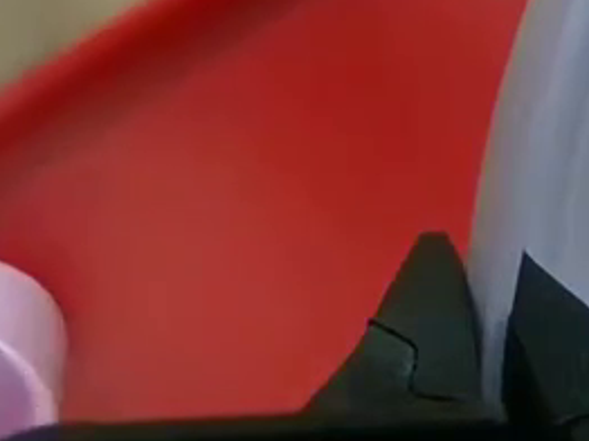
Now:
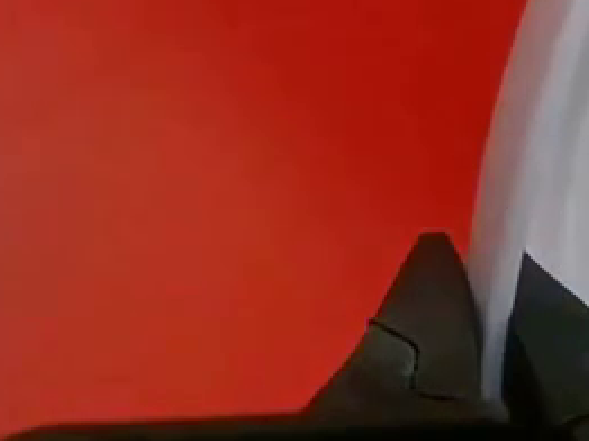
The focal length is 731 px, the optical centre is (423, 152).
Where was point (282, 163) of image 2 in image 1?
hidden
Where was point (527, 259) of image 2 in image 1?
on the gripper
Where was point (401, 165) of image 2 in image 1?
hidden
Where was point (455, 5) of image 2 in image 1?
hidden
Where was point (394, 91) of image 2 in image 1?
hidden
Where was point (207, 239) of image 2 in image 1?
hidden
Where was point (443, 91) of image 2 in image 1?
hidden
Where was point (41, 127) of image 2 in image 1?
[220, 386]
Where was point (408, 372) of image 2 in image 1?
on the gripper
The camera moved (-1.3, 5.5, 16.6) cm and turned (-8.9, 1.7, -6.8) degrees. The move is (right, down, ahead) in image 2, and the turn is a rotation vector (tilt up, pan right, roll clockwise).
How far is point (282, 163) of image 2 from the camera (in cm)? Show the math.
Match in image 1: hidden, so can't triangulate
Depth by eye ≈ 24.5 cm
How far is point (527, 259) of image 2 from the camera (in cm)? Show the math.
Match in image 1: it moves with the camera, so can't triangulate
Depth by eye ≈ 9.3 cm
